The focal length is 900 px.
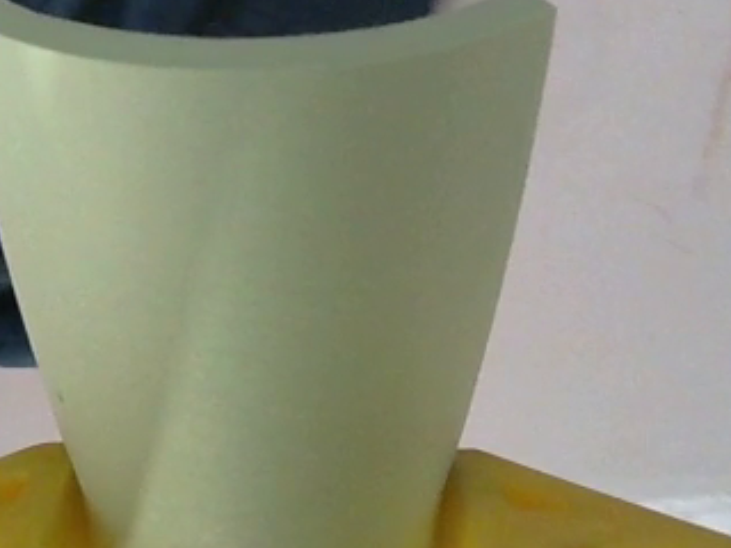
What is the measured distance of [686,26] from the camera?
0.654ft

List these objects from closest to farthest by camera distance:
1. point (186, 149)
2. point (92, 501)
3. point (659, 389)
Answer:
point (186, 149) → point (92, 501) → point (659, 389)

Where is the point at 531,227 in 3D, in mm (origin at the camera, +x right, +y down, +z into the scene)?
(41, -12, 234)

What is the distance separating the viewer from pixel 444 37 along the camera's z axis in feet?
0.204

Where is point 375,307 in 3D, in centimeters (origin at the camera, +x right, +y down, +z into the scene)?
(0.1, 0.2, 7.0)

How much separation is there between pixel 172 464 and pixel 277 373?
1.4 cm

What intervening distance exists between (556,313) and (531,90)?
172mm

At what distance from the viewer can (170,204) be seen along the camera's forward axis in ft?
0.207

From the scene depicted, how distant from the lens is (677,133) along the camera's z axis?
0.682 ft

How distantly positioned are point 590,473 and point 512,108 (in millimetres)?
193

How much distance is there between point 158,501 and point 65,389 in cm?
1.3

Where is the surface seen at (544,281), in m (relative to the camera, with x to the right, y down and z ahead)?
(0.045, 0.001, 0.236)

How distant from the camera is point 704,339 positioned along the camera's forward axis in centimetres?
21.9

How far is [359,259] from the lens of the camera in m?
0.067

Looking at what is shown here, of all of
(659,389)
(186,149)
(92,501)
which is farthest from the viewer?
(659,389)

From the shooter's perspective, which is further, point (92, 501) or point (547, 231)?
point (547, 231)

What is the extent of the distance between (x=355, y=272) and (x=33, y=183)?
2.6 centimetres

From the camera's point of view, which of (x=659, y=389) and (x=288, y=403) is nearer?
(x=288, y=403)

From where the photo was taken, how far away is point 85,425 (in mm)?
79

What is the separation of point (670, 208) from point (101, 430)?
16.7 cm

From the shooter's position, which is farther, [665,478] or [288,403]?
[665,478]

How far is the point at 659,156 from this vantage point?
21.1 cm

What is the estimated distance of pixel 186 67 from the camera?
0.190ft
